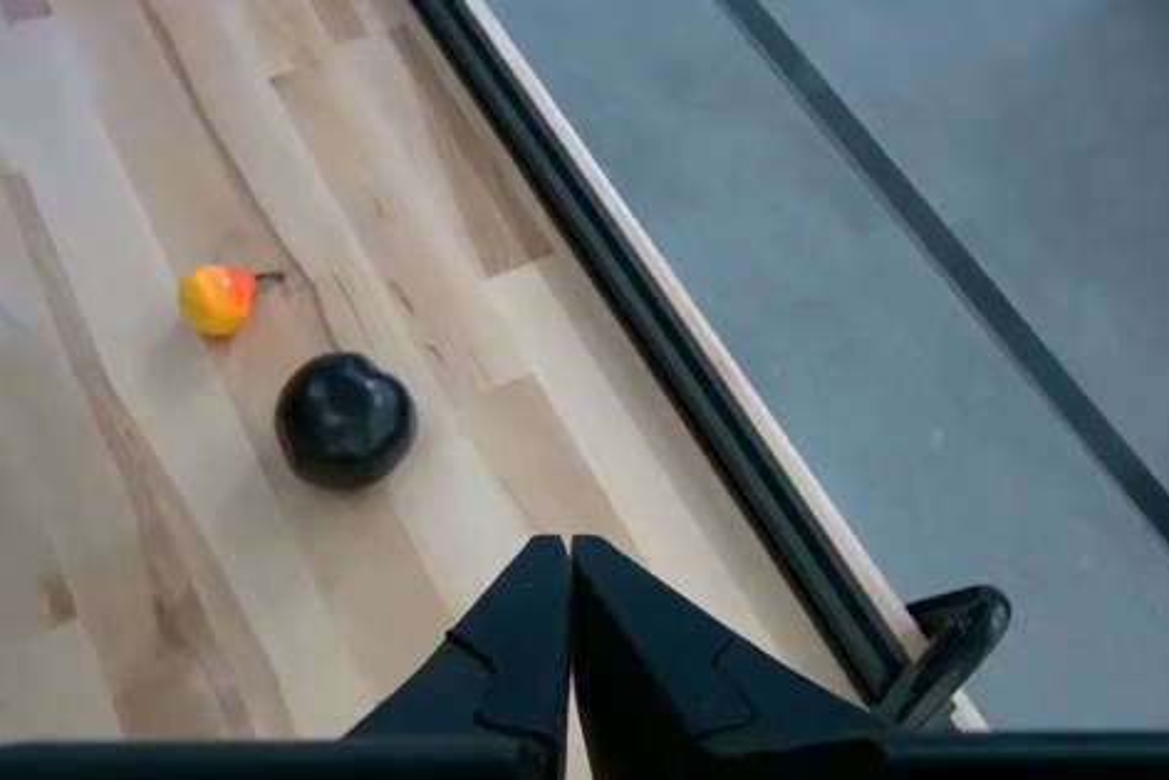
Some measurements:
(1) open gripper how much for the dark plum, in inches? Just the number.
Solution: 2
